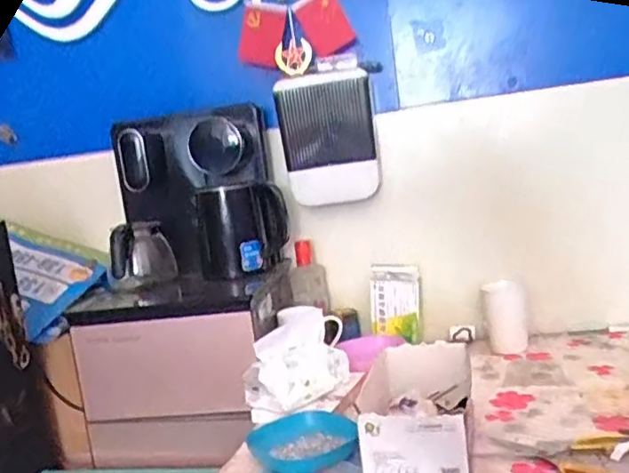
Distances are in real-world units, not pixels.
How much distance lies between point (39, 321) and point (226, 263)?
0.340 metres

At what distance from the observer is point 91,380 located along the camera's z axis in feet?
3.444

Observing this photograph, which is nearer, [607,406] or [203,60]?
[607,406]

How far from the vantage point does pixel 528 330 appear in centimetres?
122.5

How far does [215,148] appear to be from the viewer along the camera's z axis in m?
1.134

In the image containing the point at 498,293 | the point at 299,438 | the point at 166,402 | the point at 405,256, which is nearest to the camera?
the point at 299,438

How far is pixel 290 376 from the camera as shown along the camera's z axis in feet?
3.173

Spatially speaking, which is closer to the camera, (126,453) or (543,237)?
(126,453)

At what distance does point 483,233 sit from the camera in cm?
130.1

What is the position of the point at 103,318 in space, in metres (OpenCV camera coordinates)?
(-0.333, 0.130, 1.013)

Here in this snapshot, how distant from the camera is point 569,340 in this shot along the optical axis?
1.183 metres

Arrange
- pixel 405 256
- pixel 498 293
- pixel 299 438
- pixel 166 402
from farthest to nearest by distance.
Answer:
pixel 405 256
pixel 498 293
pixel 166 402
pixel 299 438

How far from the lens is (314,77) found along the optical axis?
3.596 ft

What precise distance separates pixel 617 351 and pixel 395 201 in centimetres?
45.7

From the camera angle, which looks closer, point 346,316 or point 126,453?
point 126,453

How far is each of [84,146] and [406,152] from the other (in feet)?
2.126

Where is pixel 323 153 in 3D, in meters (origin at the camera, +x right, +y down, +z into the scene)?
(0.016, -0.144, 1.113)

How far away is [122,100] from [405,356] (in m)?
0.752

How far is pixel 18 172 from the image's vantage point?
1323 mm

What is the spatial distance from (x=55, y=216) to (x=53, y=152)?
0.139 metres

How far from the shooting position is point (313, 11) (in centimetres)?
110.5

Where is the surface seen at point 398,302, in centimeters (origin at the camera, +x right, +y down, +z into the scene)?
(15.7, 12.4, 120.2)

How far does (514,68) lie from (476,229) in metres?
0.364
